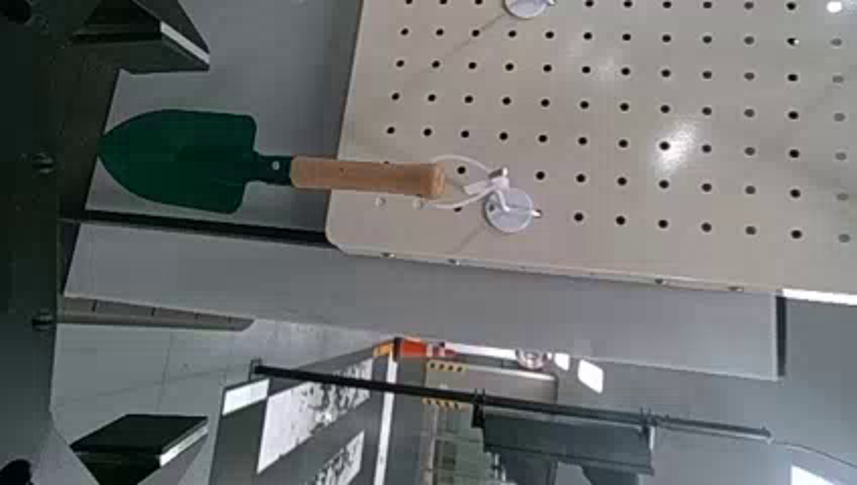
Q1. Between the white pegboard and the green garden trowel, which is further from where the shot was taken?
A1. the white pegboard

